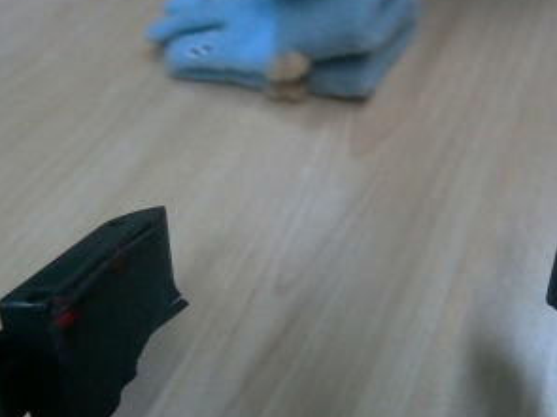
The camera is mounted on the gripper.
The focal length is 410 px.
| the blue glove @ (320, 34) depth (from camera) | 16.3 cm |
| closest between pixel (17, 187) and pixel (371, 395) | pixel (371, 395) |
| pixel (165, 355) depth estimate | 12.5 cm |
